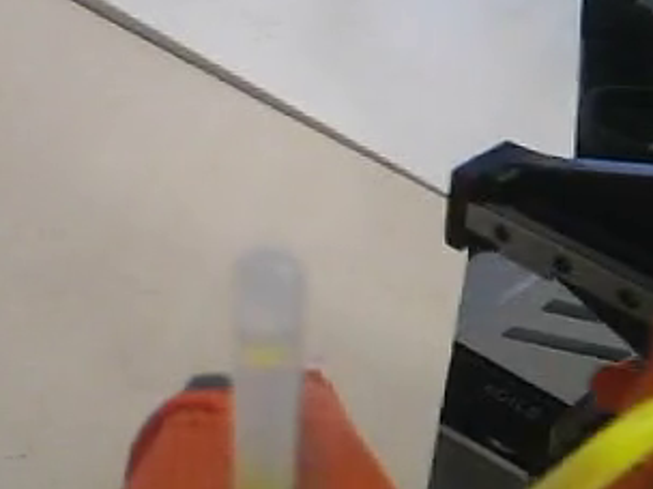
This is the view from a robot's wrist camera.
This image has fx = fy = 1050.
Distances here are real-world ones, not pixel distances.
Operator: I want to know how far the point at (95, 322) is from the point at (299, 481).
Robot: approximately 20 inches
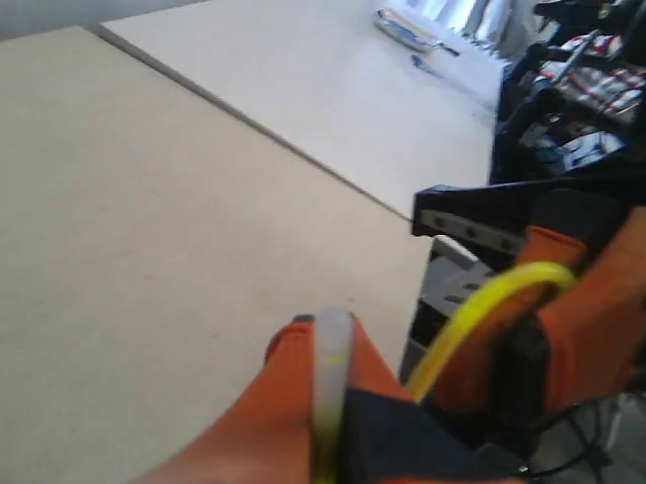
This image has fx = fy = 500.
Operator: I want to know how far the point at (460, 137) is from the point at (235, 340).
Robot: approximately 35 inches
